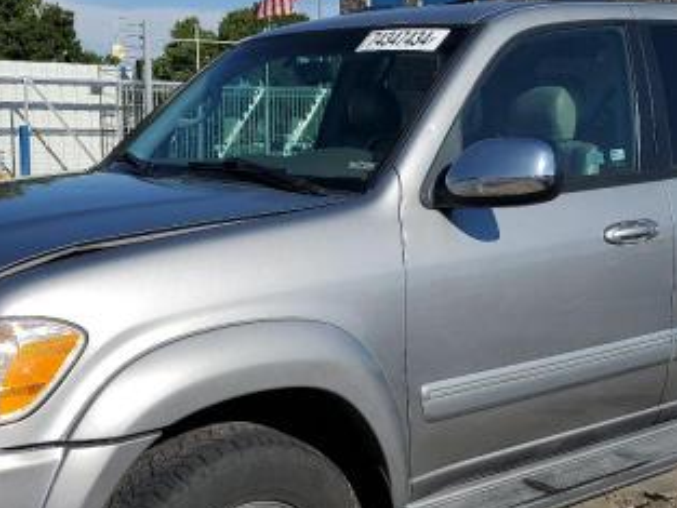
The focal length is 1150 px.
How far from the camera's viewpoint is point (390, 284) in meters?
2.99

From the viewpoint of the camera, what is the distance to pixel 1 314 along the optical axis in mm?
2434

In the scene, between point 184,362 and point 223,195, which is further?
point 223,195

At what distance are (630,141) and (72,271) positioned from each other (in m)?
2.01

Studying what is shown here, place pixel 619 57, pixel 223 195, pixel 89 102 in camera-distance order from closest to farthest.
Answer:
pixel 223 195, pixel 619 57, pixel 89 102

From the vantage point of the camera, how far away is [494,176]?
302cm

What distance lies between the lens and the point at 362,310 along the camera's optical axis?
293 cm

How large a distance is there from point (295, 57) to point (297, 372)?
156 cm

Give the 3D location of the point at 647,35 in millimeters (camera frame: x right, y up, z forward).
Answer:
(1049, 740, 3936)

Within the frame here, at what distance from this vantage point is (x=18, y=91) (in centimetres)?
2406

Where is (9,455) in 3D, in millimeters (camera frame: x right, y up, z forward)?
(-686, -420, 2389)

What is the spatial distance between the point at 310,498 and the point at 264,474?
6.4 inches

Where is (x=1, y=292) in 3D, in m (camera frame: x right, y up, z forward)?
(-0.73, -0.08, 2.47)

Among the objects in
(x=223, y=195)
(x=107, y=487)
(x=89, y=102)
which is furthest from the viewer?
(x=89, y=102)

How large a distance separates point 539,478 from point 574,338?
43 centimetres

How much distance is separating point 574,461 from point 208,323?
58.1 inches

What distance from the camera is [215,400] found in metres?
2.62

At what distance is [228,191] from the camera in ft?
10.6

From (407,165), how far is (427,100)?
26 cm

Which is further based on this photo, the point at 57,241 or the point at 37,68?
the point at 37,68

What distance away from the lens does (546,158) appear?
10.0ft

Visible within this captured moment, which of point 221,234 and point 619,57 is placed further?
point 619,57

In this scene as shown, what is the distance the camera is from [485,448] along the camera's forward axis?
3319 millimetres
